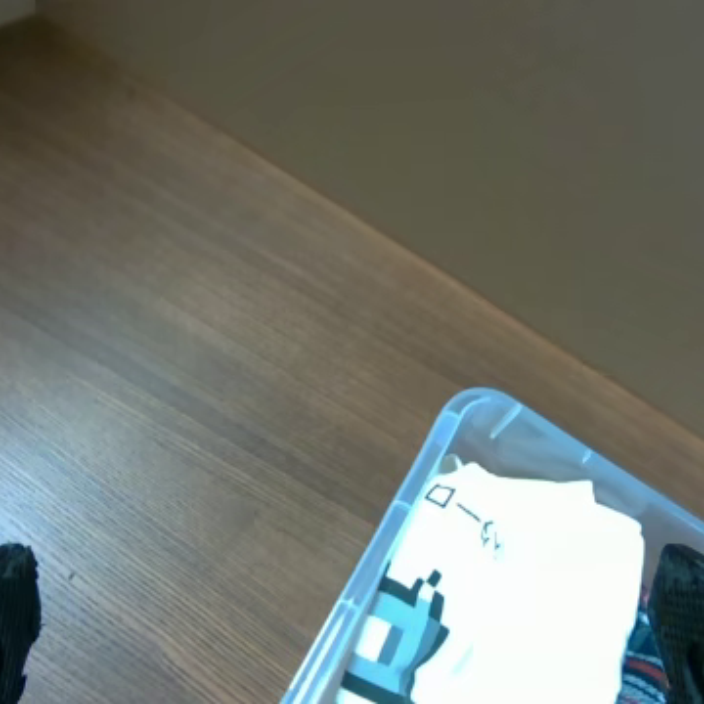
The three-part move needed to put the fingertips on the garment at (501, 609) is 69mm right, 157mm down and 135mm forward.
